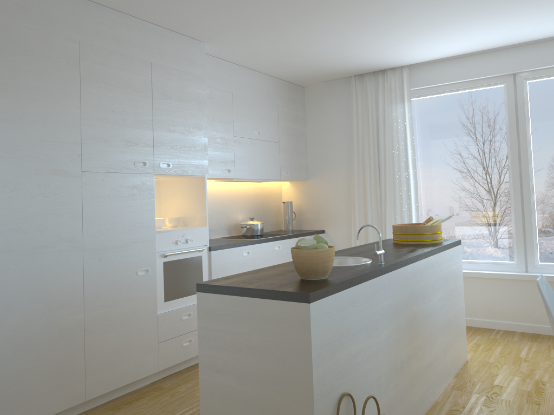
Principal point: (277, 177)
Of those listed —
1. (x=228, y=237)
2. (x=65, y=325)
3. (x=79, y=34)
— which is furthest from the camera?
(x=228, y=237)

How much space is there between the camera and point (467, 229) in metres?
4.88

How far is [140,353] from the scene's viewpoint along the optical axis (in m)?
3.38

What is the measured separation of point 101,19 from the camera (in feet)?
10.7

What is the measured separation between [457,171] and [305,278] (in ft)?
10.9

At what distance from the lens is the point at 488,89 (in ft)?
15.7

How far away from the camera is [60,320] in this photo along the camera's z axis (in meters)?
2.90

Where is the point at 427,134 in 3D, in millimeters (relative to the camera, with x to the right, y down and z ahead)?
(1614, -456, 5128)

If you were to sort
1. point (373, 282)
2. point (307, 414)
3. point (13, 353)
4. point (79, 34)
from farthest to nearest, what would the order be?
point (79, 34) > point (13, 353) > point (373, 282) > point (307, 414)

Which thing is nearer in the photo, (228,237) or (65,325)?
(65,325)

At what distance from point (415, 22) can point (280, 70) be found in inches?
65.4

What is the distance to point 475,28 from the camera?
159 inches

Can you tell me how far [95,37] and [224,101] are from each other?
1587 mm

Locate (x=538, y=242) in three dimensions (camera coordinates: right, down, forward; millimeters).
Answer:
(2465, 620, 4522)

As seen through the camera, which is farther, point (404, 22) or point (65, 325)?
point (404, 22)

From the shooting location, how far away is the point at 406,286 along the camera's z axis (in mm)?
2740

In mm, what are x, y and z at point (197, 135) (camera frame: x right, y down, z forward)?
(-665, -350, 3989)

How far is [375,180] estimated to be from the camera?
5277mm

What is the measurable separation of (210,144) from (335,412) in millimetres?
2889

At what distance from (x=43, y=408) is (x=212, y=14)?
280cm

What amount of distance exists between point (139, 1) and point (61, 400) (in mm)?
2593

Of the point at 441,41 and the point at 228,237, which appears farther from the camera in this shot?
the point at 228,237

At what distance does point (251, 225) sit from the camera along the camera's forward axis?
5.11m
